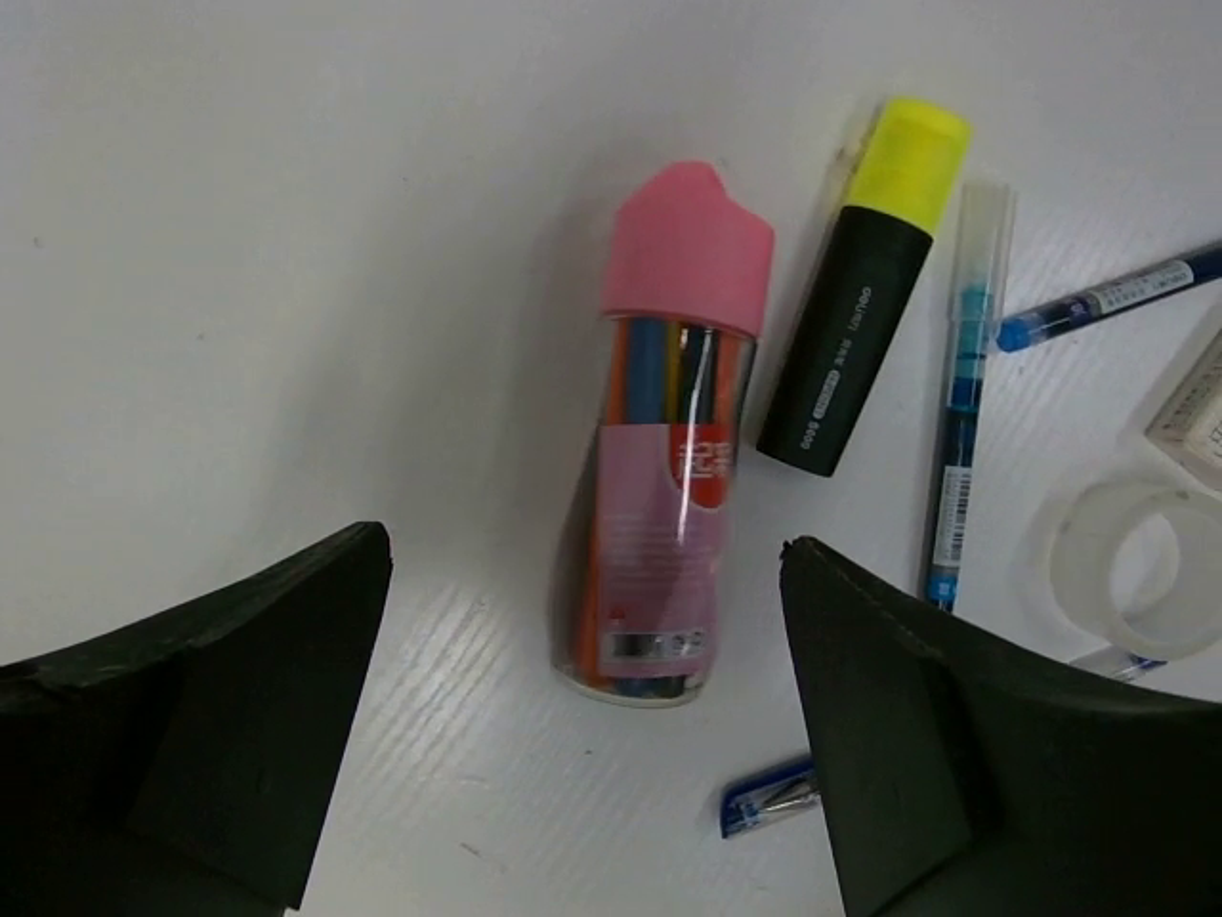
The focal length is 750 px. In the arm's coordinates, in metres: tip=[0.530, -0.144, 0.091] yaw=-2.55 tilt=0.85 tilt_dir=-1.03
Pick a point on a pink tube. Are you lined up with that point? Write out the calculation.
Pink tube: at (669, 497)
Where the gripper would land if lowered straight down: (578, 514)
Gap right in the image ≈ 0.021 m
Gap up in the image ≈ 0.008 m
Image right, in the arm's axes = (cos(yaw), sin(yaw)) = (cos(-2.55), sin(-2.55)) = (-0.830, -0.558)
Image up, in the arm's axes = (-sin(yaw), cos(yaw)) = (0.558, -0.830)
Move = gap right · image right + gap up · image up = 0.021 · (-0.830, -0.558) + 0.008 · (0.558, -0.830) = (-0.013, -0.018) m
Goal = tip + move = (0.530, -0.144) + (-0.013, -0.018) = (0.517, -0.162) m
Length of the move = √((-0.013)² + (-0.018)²) = 0.022 m
Lined up (within 0.02 m)? 0.022 ≥ 0.02, so no
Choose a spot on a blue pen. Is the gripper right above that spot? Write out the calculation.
Blue pen: at (961, 402)
Where the gripper would land if lowered straight down: (578, 514)
Gap right in the image ≈ 0.111 m
Gap up in the image ≈ 0.033 m
Image right, in the arm's axes = (cos(yaw), sin(yaw)) = (cos(-2.55), sin(-2.55)) = (-0.830, -0.558)
Image up, in the arm's axes = (-sin(yaw), cos(yaw)) = (0.558, -0.830)
Move = gap right · image right + gap up · image up = 0.111 · (-0.830, -0.558) + 0.033 · (0.558, -0.830) = (-0.074, -0.089) m
Goal = tip + move = (0.530, -0.144) + (-0.074, -0.089) = (0.456, -0.233) m
Length of the move = √((-0.074)² + (-0.089)²) = 0.116 m
Lined up (within 0.02 m)? 0.116 ≥ 0.02, so no
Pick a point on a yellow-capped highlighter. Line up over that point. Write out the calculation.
Yellow-capped highlighter: at (860, 287)
Where the gripper would land if lowered straight down: (578, 514)
Gap right in the image ≈ 0.076 m
Gap up in the image ≈ 0.063 m
Image right, in the arm's axes = (cos(yaw), sin(yaw)) = (cos(-2.55), sin(-2.55)) = (-0.830, -0.558)
Image up, in the arm's axes = (-sin(yaw), cos(yaw)) = (0.558, -0.830)
Move = gap right · image right + gap up · image up = 0.076 · (-0.830, -0.558) + 0.063 · (0.558, -0.830) = (-0.028, -0.095) m
Goal = tip + move = (0.530, -0.144) + (-0.028, -0.095) = (0.502, -0.239) m
Length of the move = √((-0.028)² + (-0.095)²) = 0.099 m
Already lined up (within 0.02 m)? 0.099 ≥ 0.02, so no
